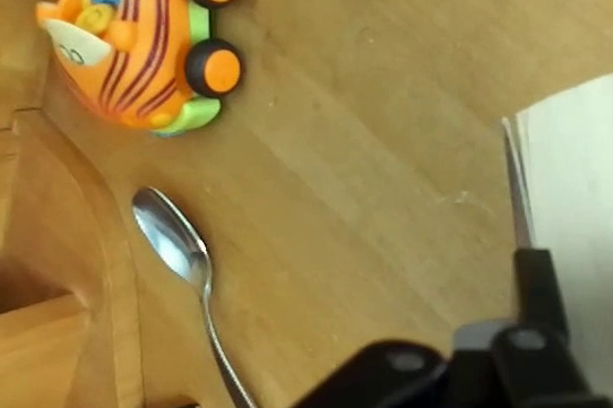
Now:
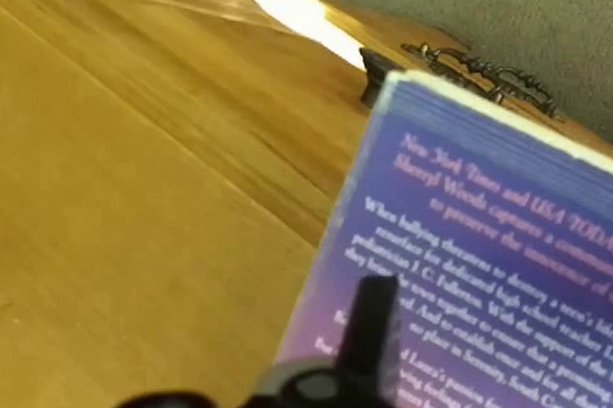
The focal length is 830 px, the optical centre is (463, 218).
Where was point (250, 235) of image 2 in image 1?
out of view
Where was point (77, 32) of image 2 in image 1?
out of view
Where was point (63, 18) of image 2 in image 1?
out of view
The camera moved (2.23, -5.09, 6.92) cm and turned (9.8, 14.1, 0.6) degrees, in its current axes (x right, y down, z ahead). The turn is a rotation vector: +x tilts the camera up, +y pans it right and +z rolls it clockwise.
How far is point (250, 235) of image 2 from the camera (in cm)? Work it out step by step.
Match in image 1: out of view, so can't triangulate
Estimated depth ≈ 24.5 cm
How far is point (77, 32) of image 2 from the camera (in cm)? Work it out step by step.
Match in image 1: out of view, so can't triangulate
Estimated depth ≈ 27.0 cm
